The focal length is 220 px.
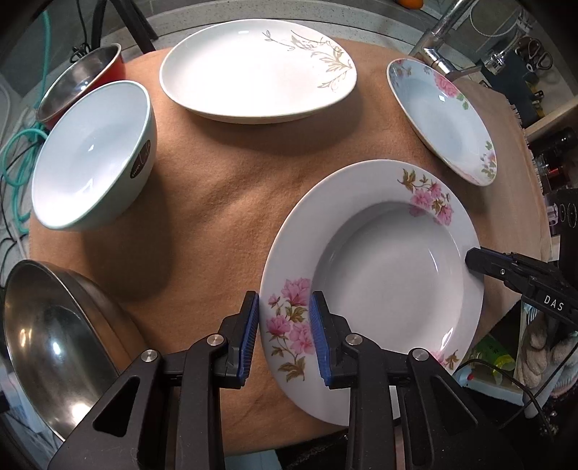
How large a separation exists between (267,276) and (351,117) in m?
0.16

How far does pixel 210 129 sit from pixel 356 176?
11.7 centimetres

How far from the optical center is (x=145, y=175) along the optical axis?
0.368 feet

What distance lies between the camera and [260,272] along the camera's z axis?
14.4 cm

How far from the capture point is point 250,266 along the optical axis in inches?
5.67

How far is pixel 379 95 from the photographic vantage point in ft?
0.62

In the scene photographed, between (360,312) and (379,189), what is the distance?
0.08 metres

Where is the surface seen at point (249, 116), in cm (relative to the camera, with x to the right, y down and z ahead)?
(-2.3, -7.9, 12.8)

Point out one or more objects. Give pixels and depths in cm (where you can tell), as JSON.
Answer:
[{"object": "tap", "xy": [441, 39]}, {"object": "blue floral plate", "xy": [444, 118], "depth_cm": 19.9}, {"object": "steel bowl", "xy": [53, 343]}, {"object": "red steel-lined cup", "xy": [83, 79]}, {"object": "pale green bowl", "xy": [94, 155]}]

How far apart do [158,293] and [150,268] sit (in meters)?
0.02

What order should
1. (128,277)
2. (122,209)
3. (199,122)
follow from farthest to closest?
(199,122), (128,277), (122,209)

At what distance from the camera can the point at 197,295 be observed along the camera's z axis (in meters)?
0.14

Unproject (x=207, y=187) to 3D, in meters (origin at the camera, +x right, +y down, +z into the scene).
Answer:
(-0.054, -0.035, 0.147)

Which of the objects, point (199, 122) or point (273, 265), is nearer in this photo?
point (273, 265)

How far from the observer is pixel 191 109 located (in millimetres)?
125

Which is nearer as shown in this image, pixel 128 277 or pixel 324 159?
pixel 128 277

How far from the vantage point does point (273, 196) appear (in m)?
0.15

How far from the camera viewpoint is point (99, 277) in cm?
12.5
